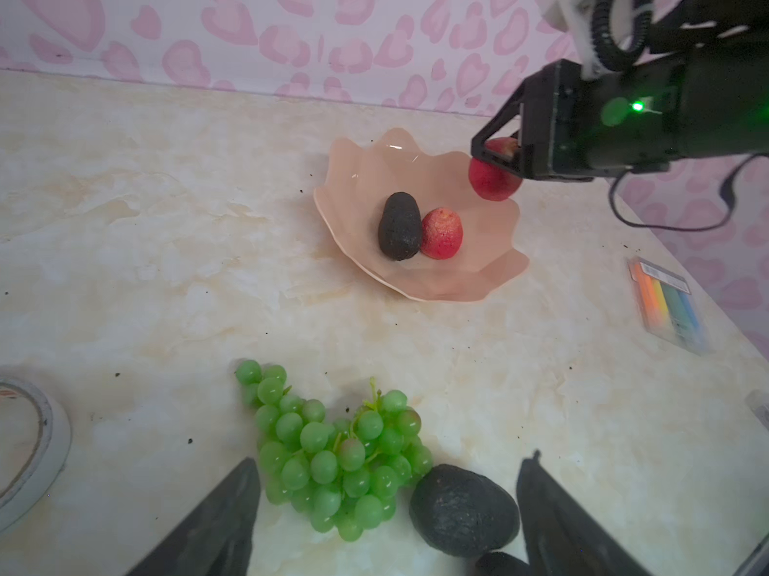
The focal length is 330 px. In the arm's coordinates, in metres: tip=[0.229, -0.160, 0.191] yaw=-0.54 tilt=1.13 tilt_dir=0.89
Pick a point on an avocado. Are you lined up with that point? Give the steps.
Avocado: pixel (399, 226)
Where the gripper would land if it went straight down: (313, 521)
Error right in the image ≈ 0.057 m
Error up in the image ≈ 0.250 m
Image right, in the arm's axes = (cos(yaw), sin(yaw)) = (cos(-0.54), sin(-0.54)) = (0.858, -0.514)
Image up, in the arm's axes = (-sin(yaw), cos(yaw)) = (0.514, 0.858)
Move = error right * image right + error up * image up = 0.057 * (0.858, -0.514) + 0.250 * (0.514, 0.858) = (0.177, 0.185) m
Goal = tip + move = (0.229, -0.160) + (0.177, 0.185) = (0.406, 0.025) m
Distance to move = sqrt(0.177^2 + 0.185^2) = 0.256 m
Lined up (within 0.02 m)? 0.256 >= 0.02, so no
